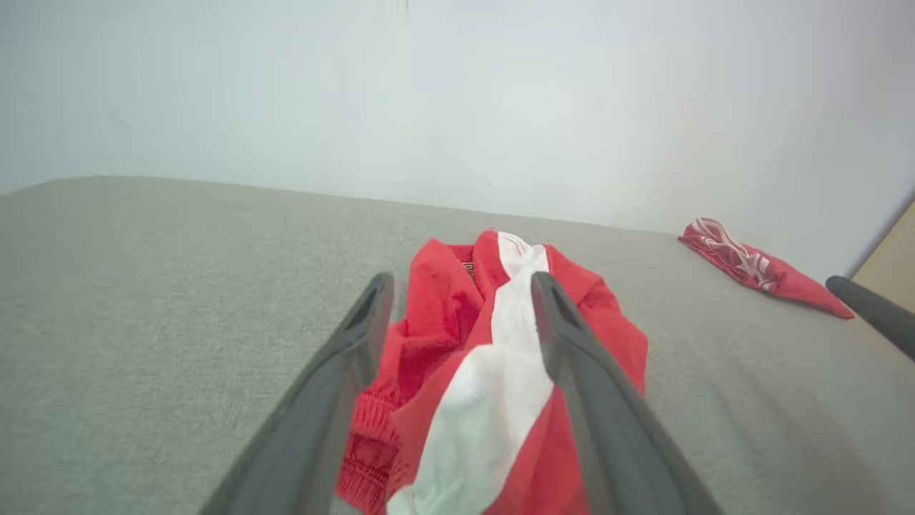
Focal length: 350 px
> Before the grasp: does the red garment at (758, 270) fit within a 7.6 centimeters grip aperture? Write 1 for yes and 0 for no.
1
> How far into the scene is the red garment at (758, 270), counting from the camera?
Approx. 46.1 centimeters.
